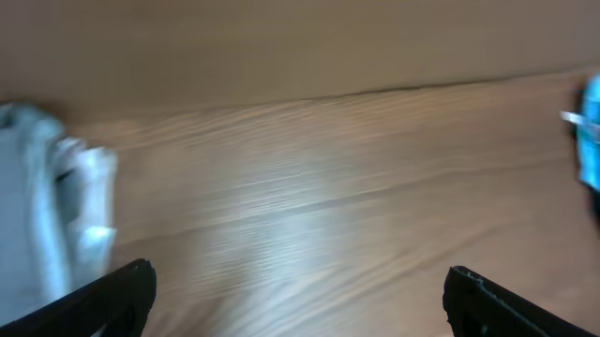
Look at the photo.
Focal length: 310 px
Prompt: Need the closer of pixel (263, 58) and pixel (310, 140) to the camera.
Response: Pixel (263, 58).

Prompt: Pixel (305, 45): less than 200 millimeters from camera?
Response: No.

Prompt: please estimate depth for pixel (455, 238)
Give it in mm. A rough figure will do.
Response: 463 millimeters.

